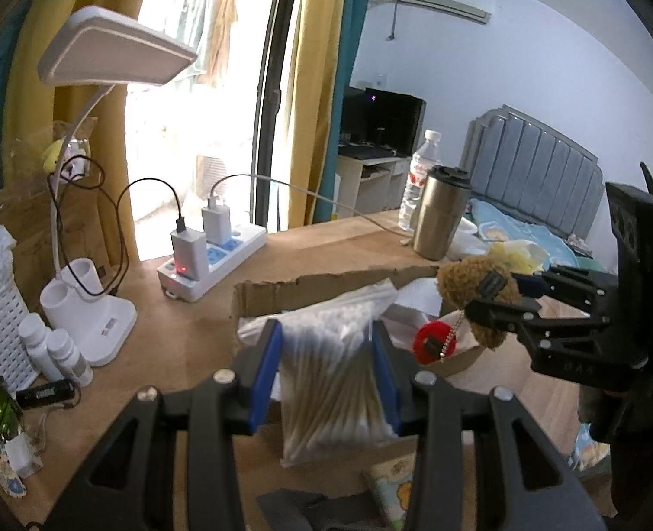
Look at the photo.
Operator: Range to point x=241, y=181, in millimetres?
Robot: 1539 mm
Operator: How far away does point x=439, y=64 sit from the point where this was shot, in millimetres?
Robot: 1506 mm
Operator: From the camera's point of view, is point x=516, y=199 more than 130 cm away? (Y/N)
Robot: Y
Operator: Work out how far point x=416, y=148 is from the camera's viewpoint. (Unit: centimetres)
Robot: 184.1 cm
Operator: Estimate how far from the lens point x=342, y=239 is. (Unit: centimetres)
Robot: 49.9 cm
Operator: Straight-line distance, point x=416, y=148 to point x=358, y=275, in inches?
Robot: 75.5 in
